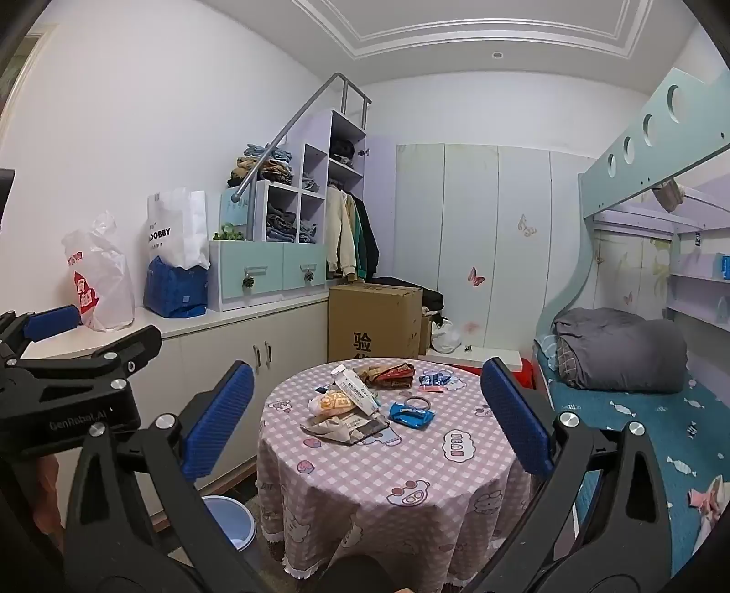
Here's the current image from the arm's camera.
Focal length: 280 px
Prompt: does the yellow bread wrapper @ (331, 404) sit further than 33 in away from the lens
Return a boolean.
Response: false

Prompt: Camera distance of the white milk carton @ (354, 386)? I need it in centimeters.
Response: about 52.1 cm

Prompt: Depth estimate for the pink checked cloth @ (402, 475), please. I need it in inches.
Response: about 14.0 in

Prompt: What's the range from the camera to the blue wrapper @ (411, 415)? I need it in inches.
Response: about 20.1 in

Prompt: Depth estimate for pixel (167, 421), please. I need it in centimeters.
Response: about 6.5 cm

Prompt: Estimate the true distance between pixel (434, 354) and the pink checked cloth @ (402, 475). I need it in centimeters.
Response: about 144.5 cm

